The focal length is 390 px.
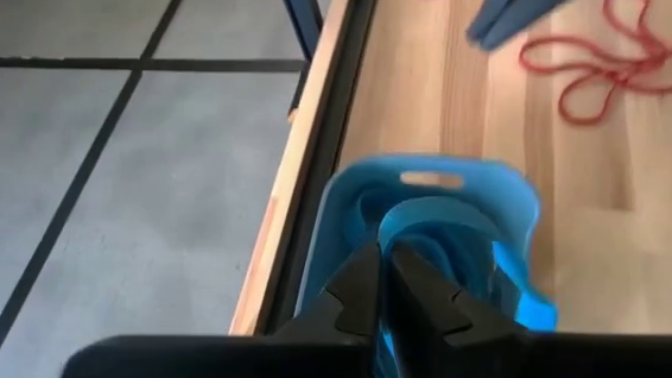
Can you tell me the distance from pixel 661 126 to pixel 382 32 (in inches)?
8.26

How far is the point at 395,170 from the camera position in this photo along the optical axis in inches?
7.94

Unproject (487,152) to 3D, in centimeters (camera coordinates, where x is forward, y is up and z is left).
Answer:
(25.3, 2.4, -10.1)

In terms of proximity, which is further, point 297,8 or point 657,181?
point 297,8

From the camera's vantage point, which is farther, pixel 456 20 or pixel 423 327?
pixel 456 20

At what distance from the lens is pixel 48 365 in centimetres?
122.6

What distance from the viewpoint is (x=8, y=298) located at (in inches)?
54.09

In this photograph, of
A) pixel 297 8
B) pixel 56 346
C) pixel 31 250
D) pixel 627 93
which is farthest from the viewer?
pixel 31 250

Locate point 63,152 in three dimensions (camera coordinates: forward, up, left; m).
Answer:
(1.633, 0.151, 1.137)

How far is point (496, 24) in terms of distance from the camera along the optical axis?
0.132 metres

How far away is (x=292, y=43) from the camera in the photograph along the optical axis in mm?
1605

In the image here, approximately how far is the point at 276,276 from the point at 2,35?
9.055 ft

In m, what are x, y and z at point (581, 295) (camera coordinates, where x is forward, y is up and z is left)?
(0.203, -0.058, -0.134)

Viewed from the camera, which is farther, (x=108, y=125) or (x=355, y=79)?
(x=108, y=125)

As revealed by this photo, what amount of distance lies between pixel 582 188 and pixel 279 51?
5.018ft

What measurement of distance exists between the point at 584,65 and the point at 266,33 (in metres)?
1.591

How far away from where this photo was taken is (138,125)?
159.9 cm

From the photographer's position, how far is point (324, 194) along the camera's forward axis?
19.8 centimetres

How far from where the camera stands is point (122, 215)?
1413mm

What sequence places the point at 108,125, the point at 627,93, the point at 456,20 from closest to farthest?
1. the point at 627,93
2. the point at 456,20
3. the point at 108,125

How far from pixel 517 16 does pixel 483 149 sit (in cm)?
13.7

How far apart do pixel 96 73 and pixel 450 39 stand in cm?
198.4

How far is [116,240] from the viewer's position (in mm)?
1370
